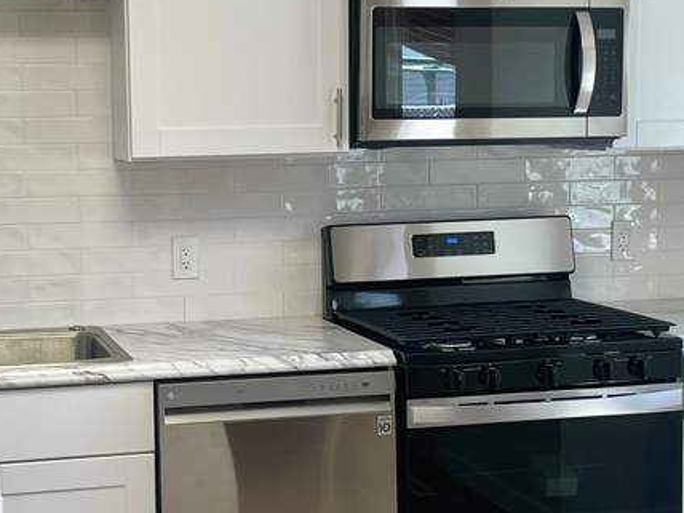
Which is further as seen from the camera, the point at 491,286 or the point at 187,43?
the point at 491,286

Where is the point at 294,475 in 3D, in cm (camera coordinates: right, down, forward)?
(-12, 54, 308)

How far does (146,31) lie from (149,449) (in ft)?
3.55

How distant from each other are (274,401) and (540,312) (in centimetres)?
94

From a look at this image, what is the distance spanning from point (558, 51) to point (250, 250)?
103 cm

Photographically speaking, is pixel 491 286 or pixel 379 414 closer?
pixel 379 414

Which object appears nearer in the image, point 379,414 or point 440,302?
point 379,414

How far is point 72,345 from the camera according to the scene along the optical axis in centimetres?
341

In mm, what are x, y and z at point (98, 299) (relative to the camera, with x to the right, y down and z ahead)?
(-701, 125, 3510)

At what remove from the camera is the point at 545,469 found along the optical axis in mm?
3285

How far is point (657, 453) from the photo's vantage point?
11.1ft

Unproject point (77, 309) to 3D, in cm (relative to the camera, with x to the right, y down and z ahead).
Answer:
(-76, 15, 349)

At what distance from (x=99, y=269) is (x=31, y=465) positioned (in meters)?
0.77

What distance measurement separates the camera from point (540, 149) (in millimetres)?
3912

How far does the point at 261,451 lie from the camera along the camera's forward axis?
3048mm

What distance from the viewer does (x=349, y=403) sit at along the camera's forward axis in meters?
3.12

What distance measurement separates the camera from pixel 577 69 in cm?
346

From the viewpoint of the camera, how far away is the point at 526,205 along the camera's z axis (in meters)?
3.91

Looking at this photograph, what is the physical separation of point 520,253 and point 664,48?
0.72 m

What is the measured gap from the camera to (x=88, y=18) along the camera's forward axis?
343 centimetres

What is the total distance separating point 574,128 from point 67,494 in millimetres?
1689
